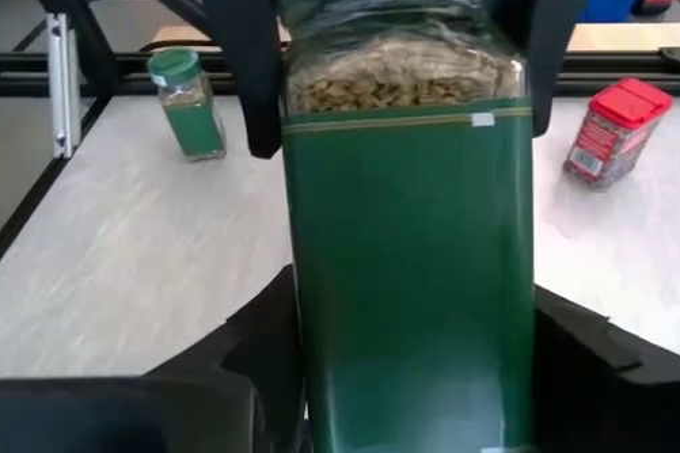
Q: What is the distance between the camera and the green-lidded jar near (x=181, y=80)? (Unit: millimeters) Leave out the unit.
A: 412
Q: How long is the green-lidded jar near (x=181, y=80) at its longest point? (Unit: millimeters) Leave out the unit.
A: 114
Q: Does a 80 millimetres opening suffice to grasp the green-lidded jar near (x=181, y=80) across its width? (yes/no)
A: yes
